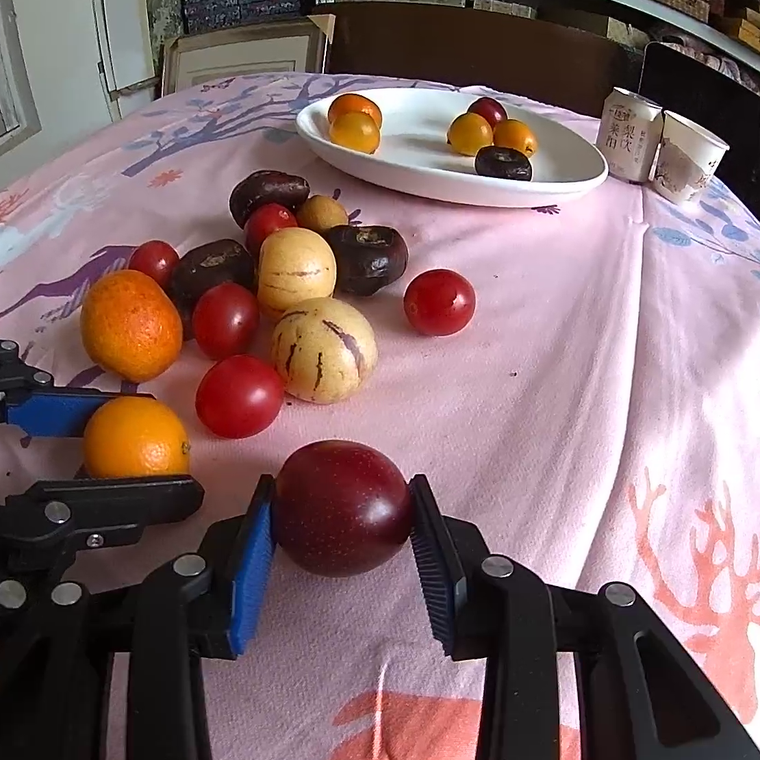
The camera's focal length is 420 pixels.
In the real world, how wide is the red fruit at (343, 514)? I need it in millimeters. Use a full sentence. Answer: The true width of the red fruit at (343, 514) is 36 mm.
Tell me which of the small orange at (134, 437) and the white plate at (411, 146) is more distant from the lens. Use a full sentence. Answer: Of the small orange at (134, 437) and the white plate at (411, 146), the one sitting further away is the white plate.
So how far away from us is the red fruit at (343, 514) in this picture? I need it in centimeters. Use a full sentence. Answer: From the lens, the red fruit at (343, 514) is about 9.7 cm away.
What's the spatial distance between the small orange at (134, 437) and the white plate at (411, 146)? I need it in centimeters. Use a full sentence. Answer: As the crow flies, the small orange at (134, 437) to the white plate at (411, 146) is 31.3 cm.
